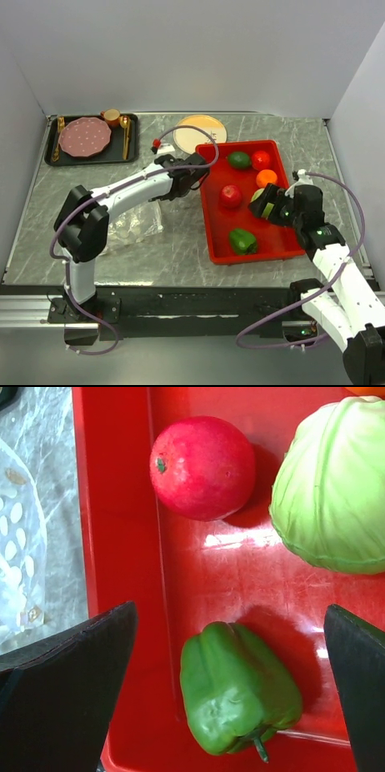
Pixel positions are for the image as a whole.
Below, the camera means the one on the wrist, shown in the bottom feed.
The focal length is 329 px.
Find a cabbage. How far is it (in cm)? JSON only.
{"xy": [362, 484], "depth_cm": 15.4}
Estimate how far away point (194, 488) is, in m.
0.223
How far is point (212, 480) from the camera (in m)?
0.223
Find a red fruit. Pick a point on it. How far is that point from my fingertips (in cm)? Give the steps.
Where the fingertips would meet: at (228, 611), depth: about 14.9 cm
Red fruit: at (202, 468), depth: about 21.9 cm
Forward = object depth - fingertip depth = 21.9 - 14.9 = 7.0 cm
Right of the fingertips: about -1.9 cm
Down from the fingertips: about -8.7 cm
Distance = sqrt(forward^2 + right^2 + down^2) = sqrt(7.0^2 + (-1.9)^2 + (-8.7)^2) = 11.3 cm
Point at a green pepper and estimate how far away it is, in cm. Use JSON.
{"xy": [238, 688], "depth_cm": 20.9}
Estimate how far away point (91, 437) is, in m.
0.275
